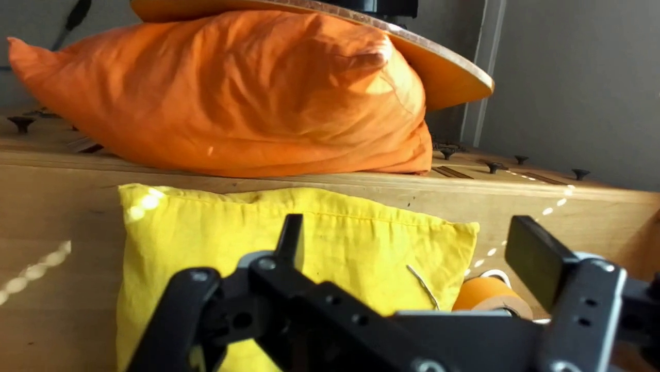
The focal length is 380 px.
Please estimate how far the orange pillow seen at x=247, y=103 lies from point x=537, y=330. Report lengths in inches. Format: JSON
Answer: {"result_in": 11.9}
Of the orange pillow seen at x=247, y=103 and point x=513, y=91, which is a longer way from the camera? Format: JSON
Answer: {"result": "point x=513, y=91"}
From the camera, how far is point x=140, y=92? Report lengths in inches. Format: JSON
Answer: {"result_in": 14.4}
